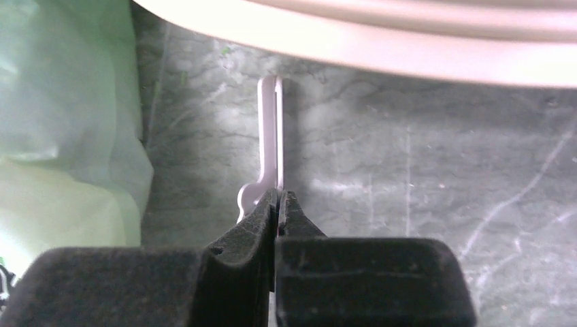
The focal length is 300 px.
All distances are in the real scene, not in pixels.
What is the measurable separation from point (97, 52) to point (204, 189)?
0.10 m

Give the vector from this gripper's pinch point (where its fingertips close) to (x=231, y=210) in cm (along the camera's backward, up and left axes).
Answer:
(-4.9, -1.4, 3.6)

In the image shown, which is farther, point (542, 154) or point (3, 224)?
point (542, 154)

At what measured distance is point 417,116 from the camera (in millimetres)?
167

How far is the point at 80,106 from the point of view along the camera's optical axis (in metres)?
0.12

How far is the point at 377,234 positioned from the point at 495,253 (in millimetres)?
76

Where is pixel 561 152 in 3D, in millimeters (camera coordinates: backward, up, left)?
(-165, 5, -151)

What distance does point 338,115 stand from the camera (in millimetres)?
171

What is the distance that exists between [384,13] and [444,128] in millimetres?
115

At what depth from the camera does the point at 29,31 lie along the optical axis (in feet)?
0.36

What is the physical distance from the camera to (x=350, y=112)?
0.17 metres

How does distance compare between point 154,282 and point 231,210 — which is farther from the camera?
point 231,210

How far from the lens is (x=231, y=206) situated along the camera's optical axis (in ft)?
0.65

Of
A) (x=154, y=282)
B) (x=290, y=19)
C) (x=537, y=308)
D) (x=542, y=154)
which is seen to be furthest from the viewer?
(x=537, y=308)

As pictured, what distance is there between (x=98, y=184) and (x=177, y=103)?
7.1 centimetres

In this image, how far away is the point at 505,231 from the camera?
183mm

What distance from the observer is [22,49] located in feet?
0.35

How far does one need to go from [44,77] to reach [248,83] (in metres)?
0.09

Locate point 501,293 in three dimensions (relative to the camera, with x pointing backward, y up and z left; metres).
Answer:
(-0.197, -0.088, -0.140)

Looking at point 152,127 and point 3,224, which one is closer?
point 3,224

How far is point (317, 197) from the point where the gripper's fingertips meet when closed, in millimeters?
45

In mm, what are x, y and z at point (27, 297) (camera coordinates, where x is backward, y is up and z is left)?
(-31, -14, 28)

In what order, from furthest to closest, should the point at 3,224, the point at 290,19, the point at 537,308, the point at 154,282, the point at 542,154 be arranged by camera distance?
the point at 537,308, the point at 542,154, the point at 3,224, the point at 290,19, the point at 154,282

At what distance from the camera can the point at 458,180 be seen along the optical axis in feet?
0.58

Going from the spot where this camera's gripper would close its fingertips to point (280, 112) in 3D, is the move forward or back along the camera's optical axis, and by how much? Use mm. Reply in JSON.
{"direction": "forward", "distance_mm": 22}

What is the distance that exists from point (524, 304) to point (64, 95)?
0.29 meters

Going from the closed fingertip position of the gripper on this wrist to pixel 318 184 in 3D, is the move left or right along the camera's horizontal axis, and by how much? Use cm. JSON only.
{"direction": "right", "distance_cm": 2.1}
